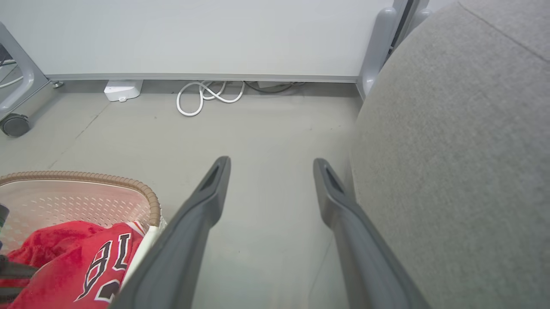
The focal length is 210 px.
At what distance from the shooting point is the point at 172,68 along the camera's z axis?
565 mm

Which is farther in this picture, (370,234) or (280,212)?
(280,212)

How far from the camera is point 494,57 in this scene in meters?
0.124

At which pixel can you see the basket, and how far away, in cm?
(108, 180), 27.2 cm

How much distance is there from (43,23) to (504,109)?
0.845 metres

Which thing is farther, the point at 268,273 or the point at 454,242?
the point at 268,273

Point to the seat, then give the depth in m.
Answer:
[451, 150], 0.131 m

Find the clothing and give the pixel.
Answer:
(73, 257)

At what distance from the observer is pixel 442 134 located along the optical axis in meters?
0.140

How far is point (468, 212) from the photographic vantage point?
4.41 inches

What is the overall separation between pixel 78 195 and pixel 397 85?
0.442 m

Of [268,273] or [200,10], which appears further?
[200,10]

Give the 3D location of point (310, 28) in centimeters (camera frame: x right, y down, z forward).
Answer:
(8.4, -28.2, 46.8)

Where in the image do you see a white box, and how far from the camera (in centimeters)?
(122, 90), 62.2 centimeters

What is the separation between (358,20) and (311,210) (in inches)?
16.46

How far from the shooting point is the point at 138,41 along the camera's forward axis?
0.512 metres

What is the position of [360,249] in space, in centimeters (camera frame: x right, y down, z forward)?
(2.6, 2.9, 6.2)

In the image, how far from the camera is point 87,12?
1.514 feet

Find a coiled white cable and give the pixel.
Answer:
(206, 96)

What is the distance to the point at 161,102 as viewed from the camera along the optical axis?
0.624m

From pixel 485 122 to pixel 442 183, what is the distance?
43mm

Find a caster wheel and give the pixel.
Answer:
[15,125]

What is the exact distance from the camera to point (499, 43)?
0.413 feet
